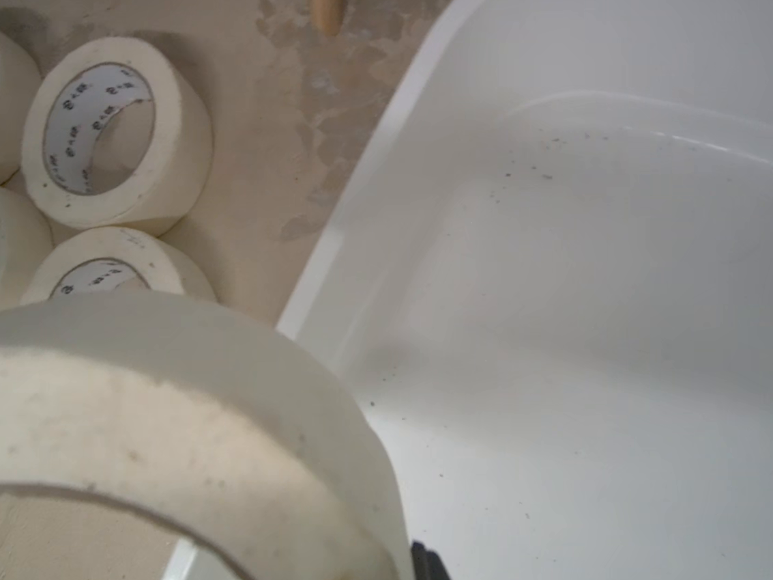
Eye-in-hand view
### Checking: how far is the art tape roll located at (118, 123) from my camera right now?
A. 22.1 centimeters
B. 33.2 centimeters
B. 33.2 centimeters

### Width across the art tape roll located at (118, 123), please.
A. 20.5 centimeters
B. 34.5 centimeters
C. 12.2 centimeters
C. 12.2 centimeters

